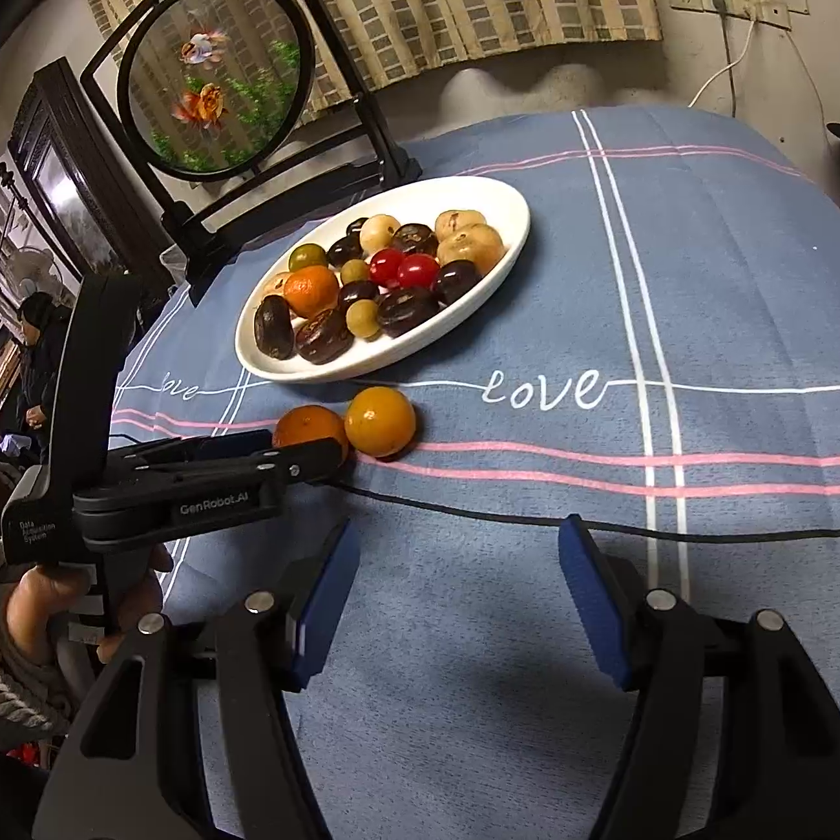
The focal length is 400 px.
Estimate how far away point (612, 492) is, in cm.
15.9
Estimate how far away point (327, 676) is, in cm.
15.3
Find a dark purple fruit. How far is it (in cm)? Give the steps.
Position in the image: (403, 310)
Opposite edges: (379, 323), (432, 293)
Size in pixels = sqrt((432 - 379)^2 + (323 - 293)^2) = 61 px
Physical size: about 3.8 cm
Distance from the camera = focal length * physical size / size in pixels = 400 * 3.8 / 61 = 24.9 cm
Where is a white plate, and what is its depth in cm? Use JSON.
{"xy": [414, 202], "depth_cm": 34.5}
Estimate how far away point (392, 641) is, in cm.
15.6
